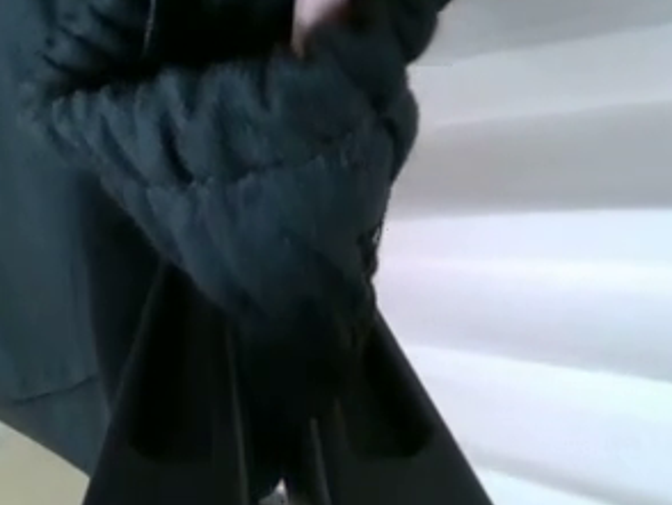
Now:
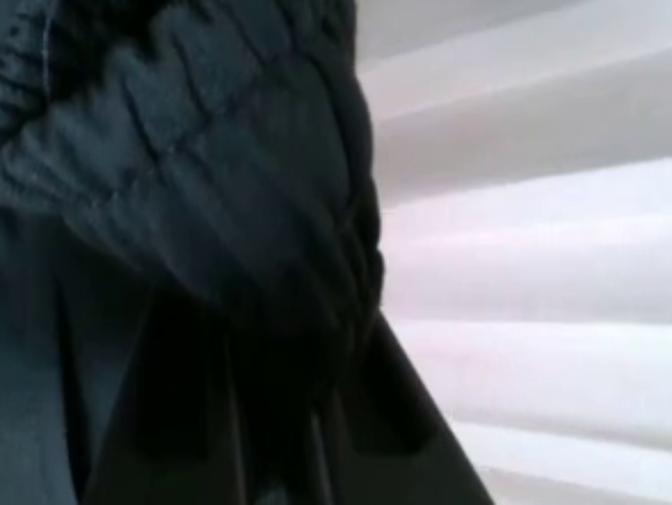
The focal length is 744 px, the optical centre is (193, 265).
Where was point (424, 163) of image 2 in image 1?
[444, 180]
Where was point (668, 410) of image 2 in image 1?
[657, 474]
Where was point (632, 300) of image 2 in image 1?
[638, 354]
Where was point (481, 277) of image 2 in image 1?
[484, 308]
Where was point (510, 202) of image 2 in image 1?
[528, 233]
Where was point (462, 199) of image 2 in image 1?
[478, 224]
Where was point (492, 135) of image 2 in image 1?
[520, 160]
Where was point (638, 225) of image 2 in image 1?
[659, 275]
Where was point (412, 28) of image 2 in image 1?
[454, 35]
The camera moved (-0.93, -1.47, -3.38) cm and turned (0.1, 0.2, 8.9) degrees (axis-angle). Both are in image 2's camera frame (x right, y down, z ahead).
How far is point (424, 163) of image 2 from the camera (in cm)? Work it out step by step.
Same point in image 1: (444, 180)
Lens distortion: small
With the camera's turn undone = (444, 180) rotated by (-0.1, -0.2, -8.9) degrees = (425, 144)
Disparity in y = 144 - 163 = -19 px
Pixels from centre = 144 - 265 = -121 px
Depth = (focal length * move down - pixels from centre * move ahead) / disparity = (744 * (-1.47) - (-121) * (-3.38)) / (-19) = (-1093.68 - 408.98) / (-19) = -1502.66 / (-19) = 79.1 cm
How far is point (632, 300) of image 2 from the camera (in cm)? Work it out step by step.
Same point in image 1: (638, 354)
Lens distortion: small
With the camera's turn undone = (638, 354) rotated by (-0.1, -0.2, -8.9) degrees = (643, 286)
Disparity in y = 286 - 300 = -14 px
Pixels from centre = 286 - 265 = 21 px
Depth = (focal length * move down - pixels from centre * move ahead) / disparity = (744 * (-1.47) - 21 * (-3.38)) / (-14) = (-1093.68 - (-70.98)) / (-14) = -1022.7 / (-14) = 73.0 cm
